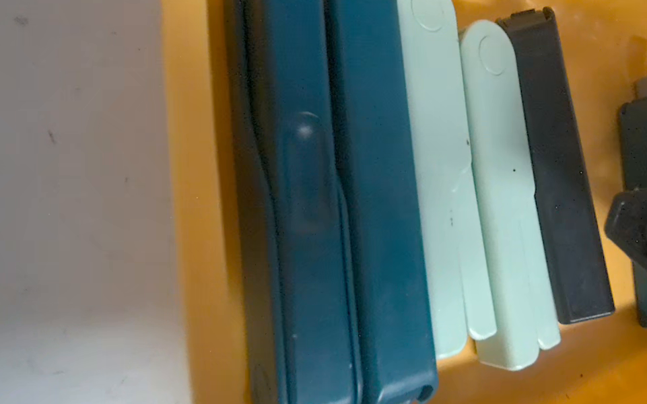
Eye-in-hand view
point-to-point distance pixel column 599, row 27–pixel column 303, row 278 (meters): 0.249
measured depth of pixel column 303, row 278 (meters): 0.139
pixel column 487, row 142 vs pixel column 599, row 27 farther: pixel column 599, row 27
